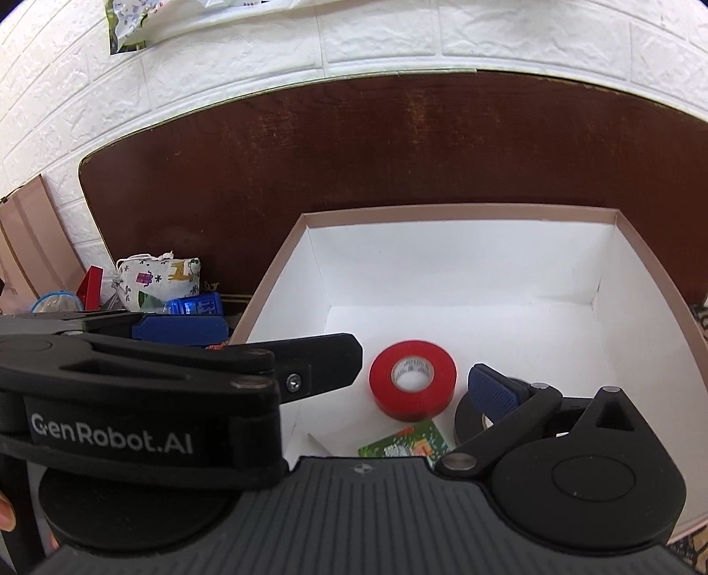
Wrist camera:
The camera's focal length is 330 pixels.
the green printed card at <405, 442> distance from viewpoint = 21.4 centimeters
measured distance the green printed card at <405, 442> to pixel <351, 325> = 14.6 centimeters
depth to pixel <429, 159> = 25.1 centimeters
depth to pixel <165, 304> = 31.4 centimeters
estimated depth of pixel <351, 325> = 33.5 centimeters
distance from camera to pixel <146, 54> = 22.6 centimeters
